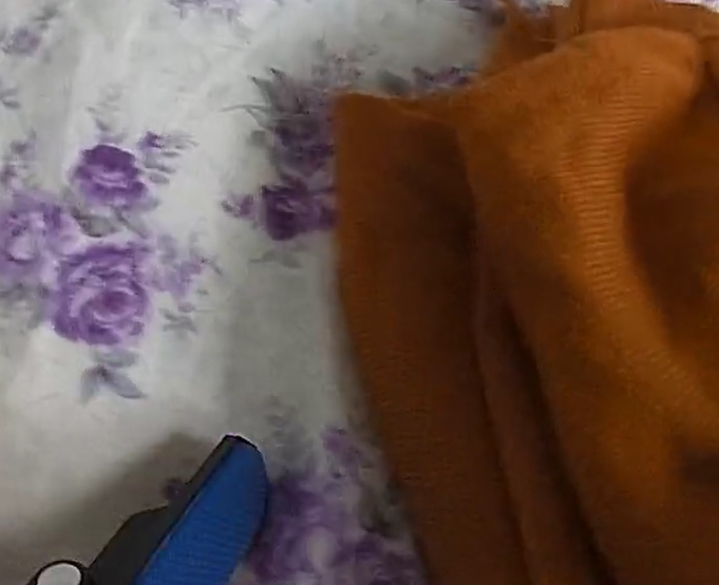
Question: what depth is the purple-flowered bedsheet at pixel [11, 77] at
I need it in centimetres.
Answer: 13.5 cm.

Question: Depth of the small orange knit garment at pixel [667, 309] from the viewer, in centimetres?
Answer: It's 11.2 cm away.

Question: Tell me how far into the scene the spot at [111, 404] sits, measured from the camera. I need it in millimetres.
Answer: Estimated at 112 mm.

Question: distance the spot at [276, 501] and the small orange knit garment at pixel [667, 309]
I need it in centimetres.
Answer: Just about 8.2 cm.

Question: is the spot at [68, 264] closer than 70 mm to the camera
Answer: no

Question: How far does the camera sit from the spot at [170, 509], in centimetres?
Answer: It's roughly 9.5 cm from the lens.

